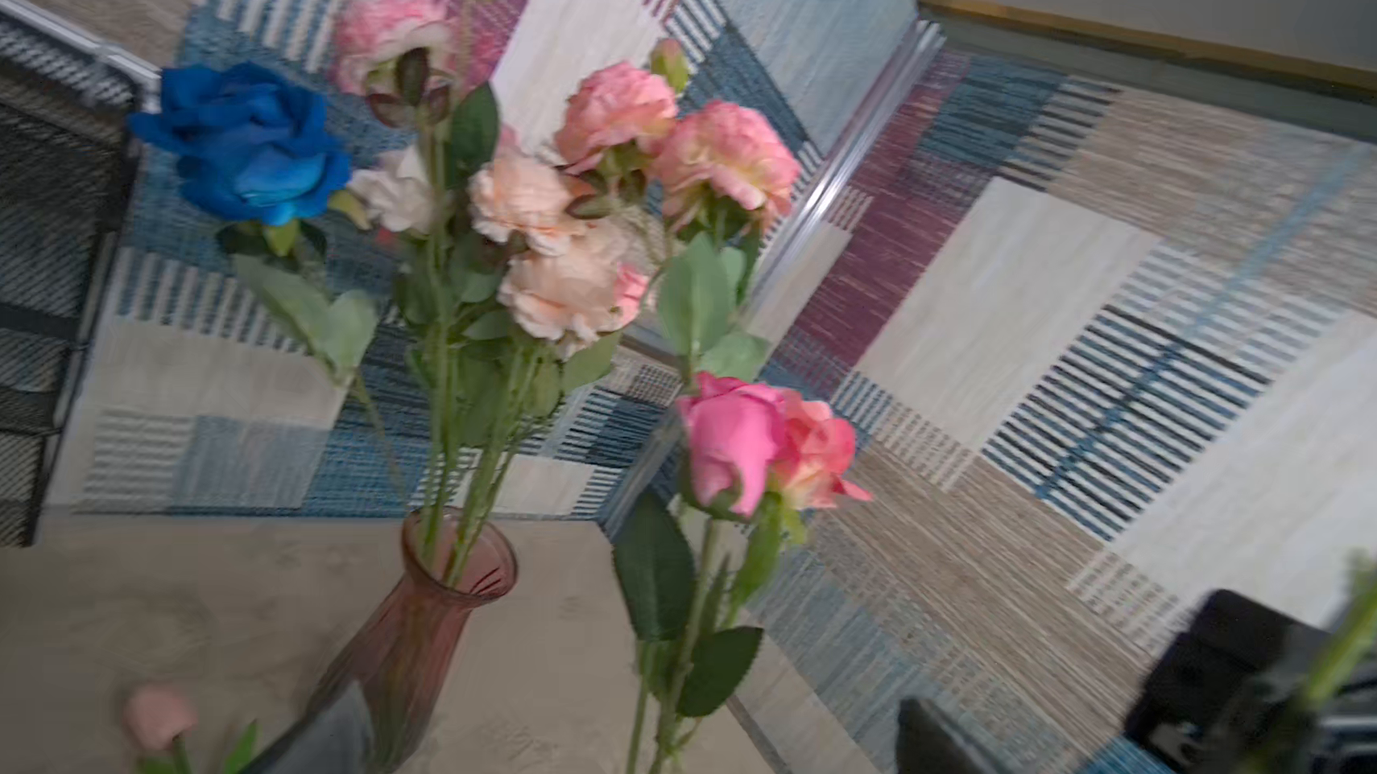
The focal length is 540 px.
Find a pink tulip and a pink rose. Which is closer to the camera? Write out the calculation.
Pink tulip: at (159, 714), depth ≈ 41.7 cm
Pink rose: at (622, 107), depth ≈ 28.6 cm
Compare the depths: 28.6 < 41.7
Closer: pink rose
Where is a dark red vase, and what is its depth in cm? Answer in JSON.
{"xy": [396, 657], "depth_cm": 42.7}
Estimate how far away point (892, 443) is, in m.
0.76
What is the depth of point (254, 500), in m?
0.61
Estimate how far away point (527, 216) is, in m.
0.31
